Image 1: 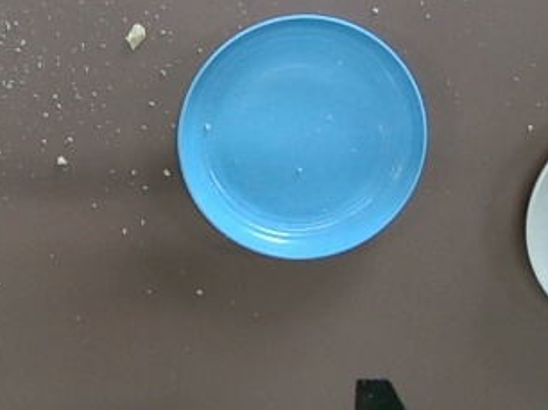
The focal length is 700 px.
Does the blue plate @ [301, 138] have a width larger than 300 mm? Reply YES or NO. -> NO
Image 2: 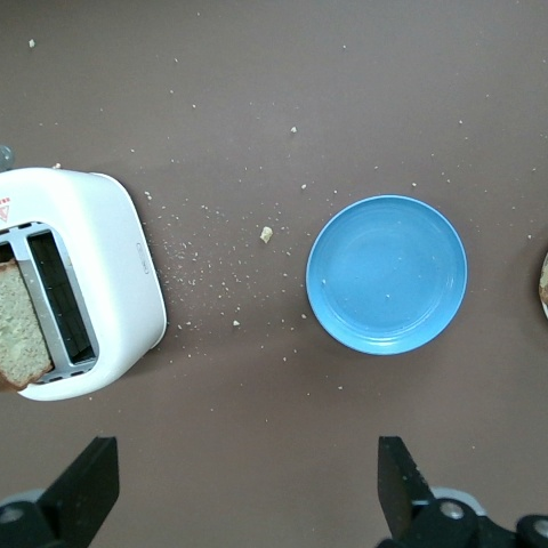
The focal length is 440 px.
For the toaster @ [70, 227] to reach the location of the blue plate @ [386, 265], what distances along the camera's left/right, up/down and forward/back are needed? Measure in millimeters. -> right by 326 mm, down by 30 mm, forward by 155 mm
